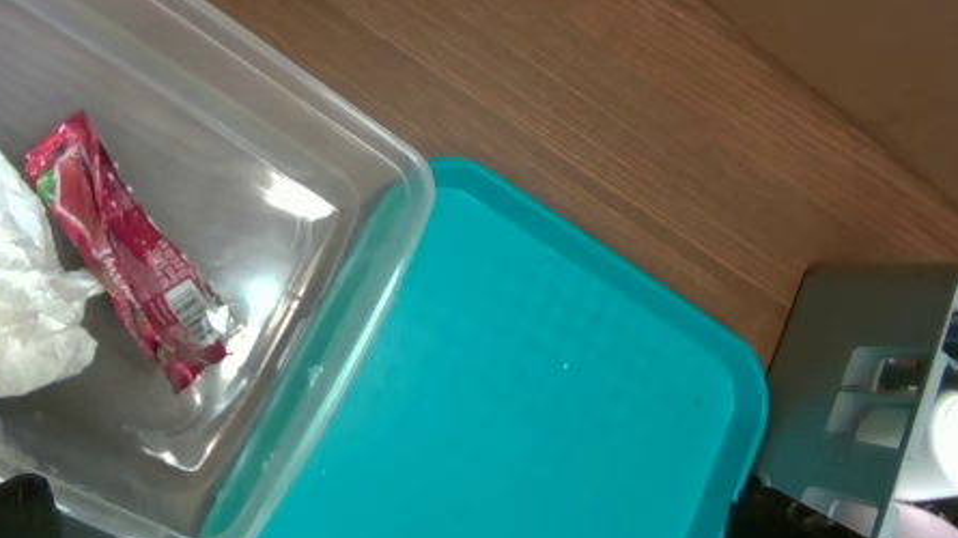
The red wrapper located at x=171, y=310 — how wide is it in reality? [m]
Approximately 0.034 meters.
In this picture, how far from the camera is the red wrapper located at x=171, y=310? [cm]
Looks like 32.1 centimeters.
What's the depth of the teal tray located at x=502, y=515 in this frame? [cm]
I'd say 40.9 centimeters.
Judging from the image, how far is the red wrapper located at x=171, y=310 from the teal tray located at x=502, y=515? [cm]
The distance is about 22.5 centimeters.
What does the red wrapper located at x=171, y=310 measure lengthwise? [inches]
Roughly 5.1 inches at its longest.
